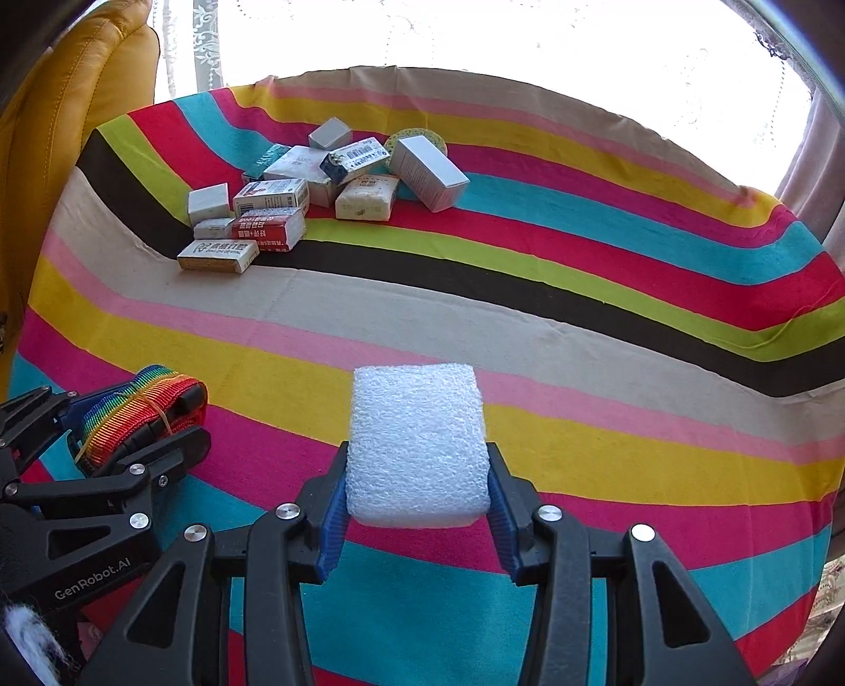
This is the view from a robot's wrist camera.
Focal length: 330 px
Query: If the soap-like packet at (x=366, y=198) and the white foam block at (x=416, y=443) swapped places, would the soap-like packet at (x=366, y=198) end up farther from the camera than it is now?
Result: no
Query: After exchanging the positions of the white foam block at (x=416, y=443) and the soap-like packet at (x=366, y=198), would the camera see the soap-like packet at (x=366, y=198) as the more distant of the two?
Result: no
